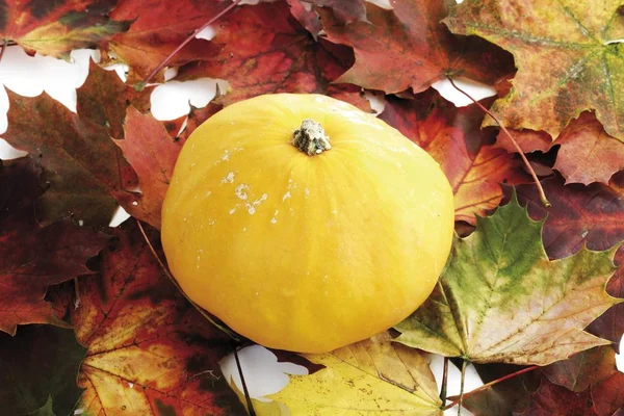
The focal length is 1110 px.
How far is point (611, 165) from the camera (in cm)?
70.7
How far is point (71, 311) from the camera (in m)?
0.66
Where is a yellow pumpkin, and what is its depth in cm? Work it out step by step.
Location: (306, 223)
Edges: (164, 200), (449, 245)
Span in pixels = √((449 − 164)² + (245 − 200)²) = 289 px
True span ≈ 15.9 cm
Distance = focal length × true span / span in pixels = 1110 × 15.9 / 289 = 61.1 cm
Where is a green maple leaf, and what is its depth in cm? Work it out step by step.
Location: (513, 296)
Edges: (396, 328), (608, 278)
Span in pixels = √((608 − 396)² + (328 − 278)²) = 218 px
True span ≈ 12.8 cm
Distance = focal length × true span / span in pixels = 1110 × 12.8 / 218 = 65.2 cm
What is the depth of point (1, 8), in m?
0.73
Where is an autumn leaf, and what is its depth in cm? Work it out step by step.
Location: (458, 152)
Edges: (387, 97), (501, 195)
Span in pixels = √((501 − 387)² + (195 − 97)²) = 150 px
True span ≈ 9.8 cm
Distance = focal length × true span / span in pixels = 1110 × 9.8 / 150 = 72.5 cm
